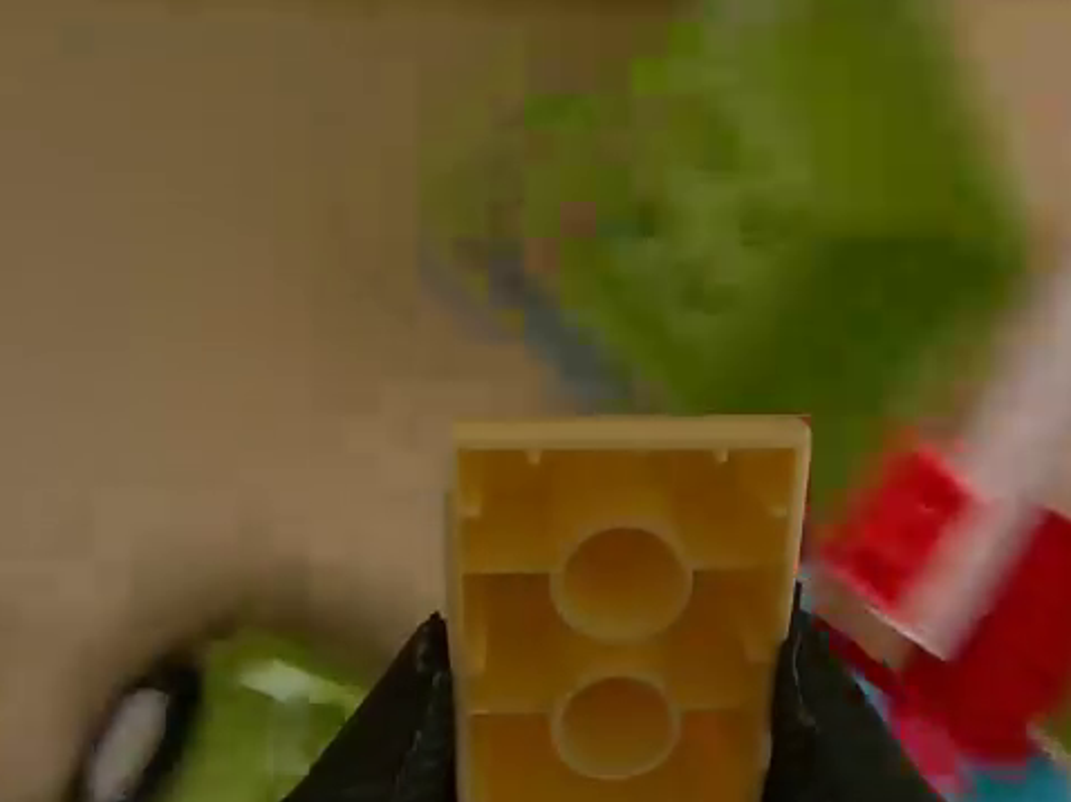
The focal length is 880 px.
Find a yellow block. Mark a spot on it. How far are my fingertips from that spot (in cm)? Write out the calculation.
Where the fingertips would meet: pixel (583, 671), depth: about 9.5 cm
Yellow block: pixel (617, 639), depth: about 7.9 cm
Ahead = object depth - fingertip depth = 7.9 - 9.5 = -1.6 cm
Right of the fingertips: about 0.3 cm
Down from the fingertips: about -0.9 cm
Distance = sqrt(ahead^2 + right^2 + down^2) = sqrt((-1.6)^2 + 0.3^2 + (-0.9)^2) = 1.9 cm
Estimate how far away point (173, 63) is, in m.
0.115
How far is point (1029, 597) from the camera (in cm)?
20.5
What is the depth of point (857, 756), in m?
0.066
